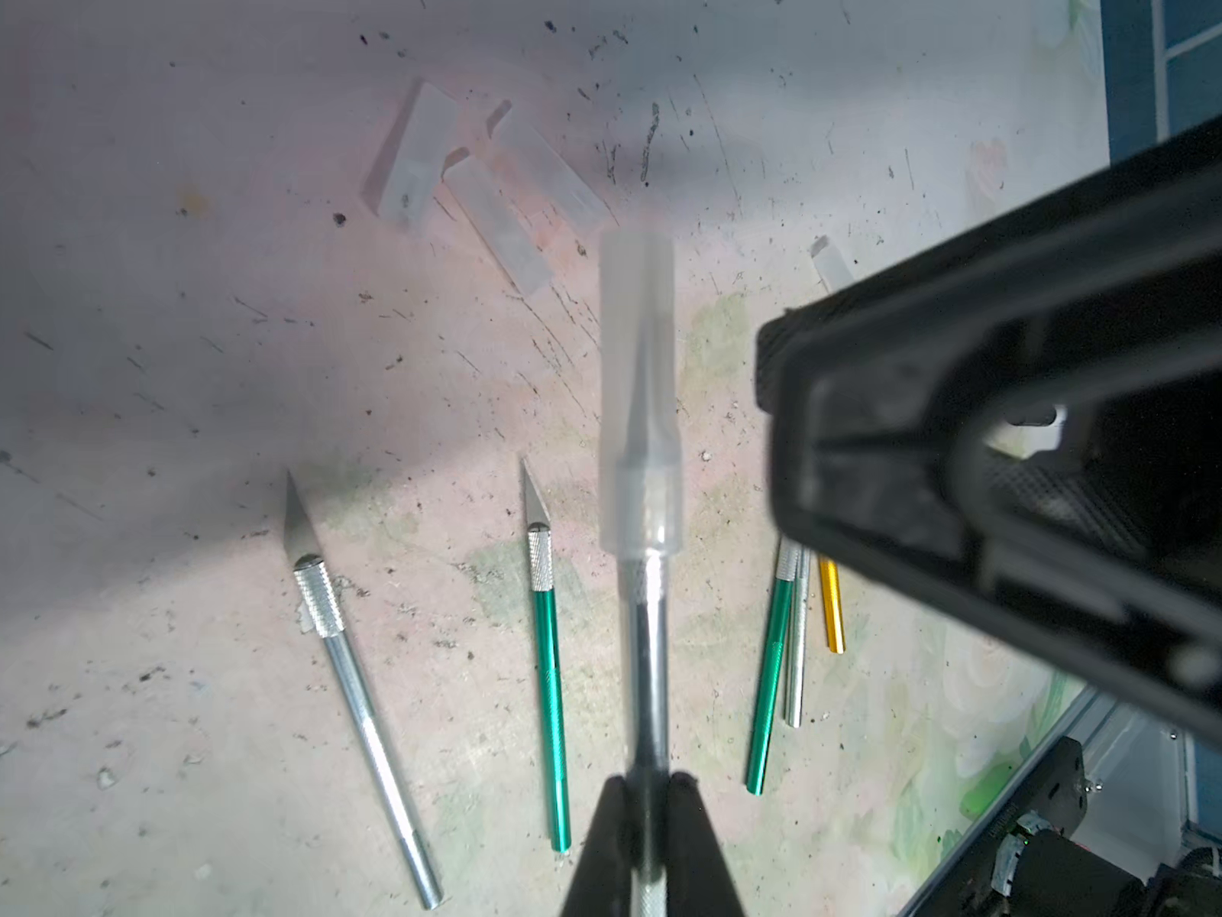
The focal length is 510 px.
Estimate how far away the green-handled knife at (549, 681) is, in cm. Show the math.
Real span ≈ 12.7 cm
Edge pixels: (534, 484), (563, 851)
Apparent span = √((563 - 534)² + (851 - 484)²) = 368 px
Distance = focal length × real span / apparent span = 510 × 12.7 / 368 = 17.6 cm
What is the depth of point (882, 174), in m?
0.250
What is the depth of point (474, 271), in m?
0.163
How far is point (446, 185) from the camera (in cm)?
15.7
